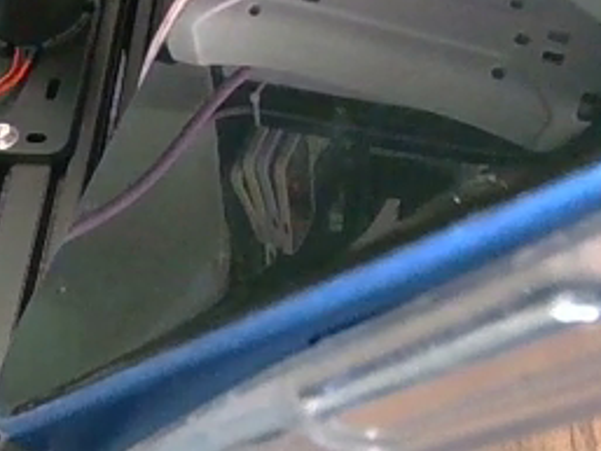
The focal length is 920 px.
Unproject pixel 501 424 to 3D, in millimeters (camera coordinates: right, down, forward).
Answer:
(12, 12, 60)

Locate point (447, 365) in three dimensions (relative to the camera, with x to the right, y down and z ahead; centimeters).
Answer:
(0.8, 0.8, 5.8)

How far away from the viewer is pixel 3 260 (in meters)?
0.438

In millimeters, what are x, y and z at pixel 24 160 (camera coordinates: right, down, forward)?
(-145, -34, 468)

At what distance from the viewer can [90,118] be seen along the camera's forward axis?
1.595 ft

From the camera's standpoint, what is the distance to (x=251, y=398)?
6.5cm

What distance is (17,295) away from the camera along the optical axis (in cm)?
42.8

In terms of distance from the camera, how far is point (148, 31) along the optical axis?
1.722 feet

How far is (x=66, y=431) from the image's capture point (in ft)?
0.257

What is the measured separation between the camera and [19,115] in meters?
0.475

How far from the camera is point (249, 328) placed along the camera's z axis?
0.220ft

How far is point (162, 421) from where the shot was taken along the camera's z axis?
7.2 cm
